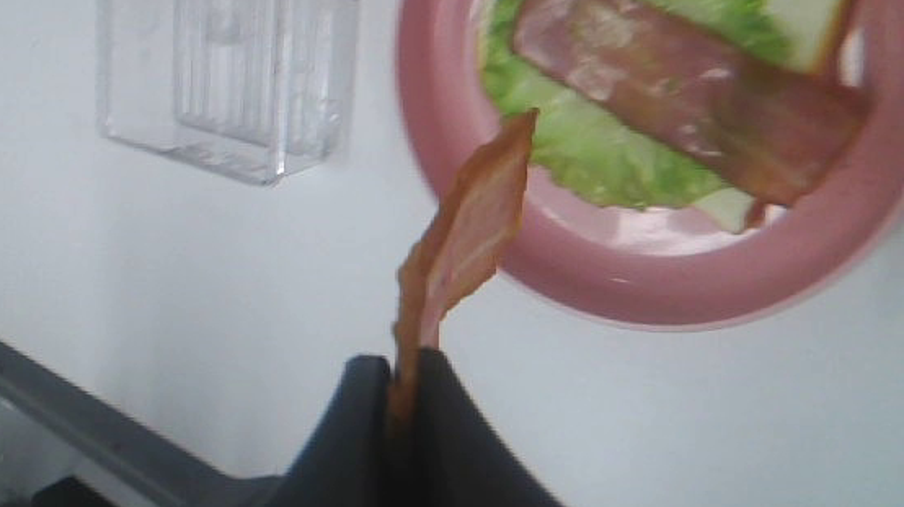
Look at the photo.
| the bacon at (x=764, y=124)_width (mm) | 43 |
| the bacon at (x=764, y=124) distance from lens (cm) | 29 |
